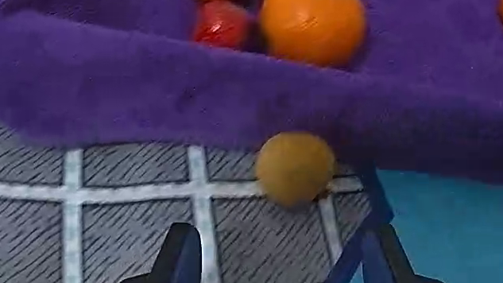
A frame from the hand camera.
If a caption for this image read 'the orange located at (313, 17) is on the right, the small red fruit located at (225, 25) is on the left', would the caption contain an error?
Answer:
No
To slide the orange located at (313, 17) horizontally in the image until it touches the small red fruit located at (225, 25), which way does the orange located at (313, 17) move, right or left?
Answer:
Left
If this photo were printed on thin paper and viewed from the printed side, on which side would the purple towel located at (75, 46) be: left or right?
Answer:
Left
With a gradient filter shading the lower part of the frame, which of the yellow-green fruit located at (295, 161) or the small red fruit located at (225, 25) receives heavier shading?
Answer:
The yellow-green fruit
